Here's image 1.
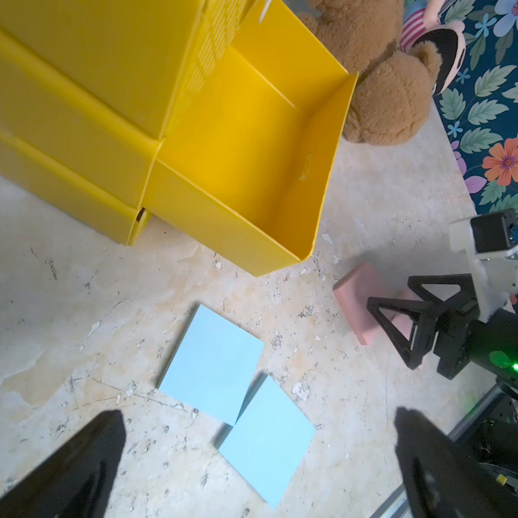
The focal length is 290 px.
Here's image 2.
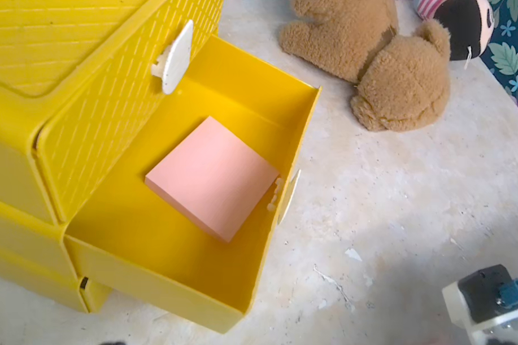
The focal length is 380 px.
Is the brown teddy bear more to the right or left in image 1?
Right.

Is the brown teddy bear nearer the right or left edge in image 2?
Right.

